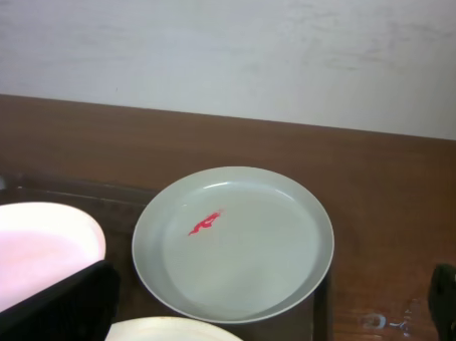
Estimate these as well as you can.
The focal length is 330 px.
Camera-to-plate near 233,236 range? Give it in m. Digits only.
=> 0.331
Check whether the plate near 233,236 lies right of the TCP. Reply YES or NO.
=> NO
